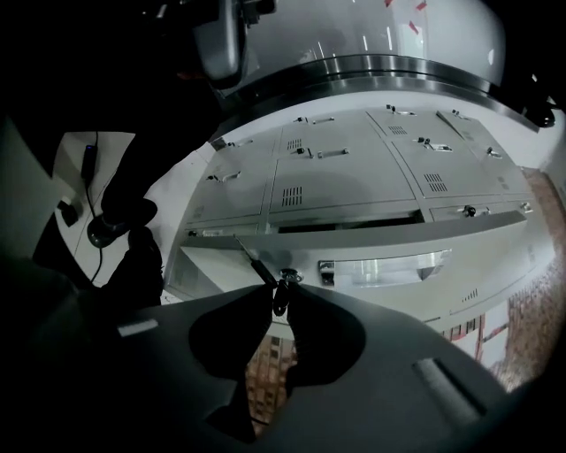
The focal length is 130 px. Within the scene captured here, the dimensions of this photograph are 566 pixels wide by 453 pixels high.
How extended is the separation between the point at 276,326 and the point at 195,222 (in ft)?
1.678

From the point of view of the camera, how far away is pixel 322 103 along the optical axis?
52.0 centimetres

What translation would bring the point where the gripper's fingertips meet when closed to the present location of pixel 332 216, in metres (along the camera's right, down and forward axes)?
(0.131, -0.074, 0.220)

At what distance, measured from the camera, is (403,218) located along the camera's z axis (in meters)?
0.275

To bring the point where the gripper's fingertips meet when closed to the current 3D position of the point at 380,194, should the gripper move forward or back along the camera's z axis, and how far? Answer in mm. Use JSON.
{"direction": "forward", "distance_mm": 197}

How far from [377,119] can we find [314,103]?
314 millimetres

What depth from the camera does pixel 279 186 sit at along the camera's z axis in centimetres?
43.5

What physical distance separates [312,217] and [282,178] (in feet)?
0.629

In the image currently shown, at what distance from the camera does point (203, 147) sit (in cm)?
72.1

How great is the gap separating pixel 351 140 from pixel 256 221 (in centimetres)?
46.2

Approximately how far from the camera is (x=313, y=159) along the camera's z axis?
0.439 metres

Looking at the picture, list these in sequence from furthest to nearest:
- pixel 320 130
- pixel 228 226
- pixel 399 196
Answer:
1. pixel 320 130
2. pixel 228 226
3. pixel 399 196

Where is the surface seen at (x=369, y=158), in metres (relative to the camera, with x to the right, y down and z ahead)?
(0.277, -0.213, 0.363)

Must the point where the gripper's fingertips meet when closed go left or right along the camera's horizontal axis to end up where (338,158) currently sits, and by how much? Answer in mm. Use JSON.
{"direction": "right", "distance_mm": 192}

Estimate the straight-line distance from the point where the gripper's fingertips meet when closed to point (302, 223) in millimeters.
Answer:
267

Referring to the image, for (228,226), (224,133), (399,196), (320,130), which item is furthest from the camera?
(224,133)

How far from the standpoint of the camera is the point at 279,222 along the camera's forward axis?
378 millimetres

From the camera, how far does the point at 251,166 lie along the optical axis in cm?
54.7

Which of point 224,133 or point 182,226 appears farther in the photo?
point 224,133

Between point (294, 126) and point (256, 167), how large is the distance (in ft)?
1.042

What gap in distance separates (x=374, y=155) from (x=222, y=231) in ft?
1.882

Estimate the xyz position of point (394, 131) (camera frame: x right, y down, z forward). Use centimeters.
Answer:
(44.7, -37.4, 37.5)

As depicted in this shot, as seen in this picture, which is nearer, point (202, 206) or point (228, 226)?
point (228, 226)

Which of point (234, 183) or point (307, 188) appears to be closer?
point (307, 188)

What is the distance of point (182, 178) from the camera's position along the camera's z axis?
1.952 feet

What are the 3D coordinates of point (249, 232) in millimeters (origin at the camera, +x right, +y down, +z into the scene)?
(-100, 23, 392)

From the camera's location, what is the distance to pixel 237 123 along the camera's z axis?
64.5 cm
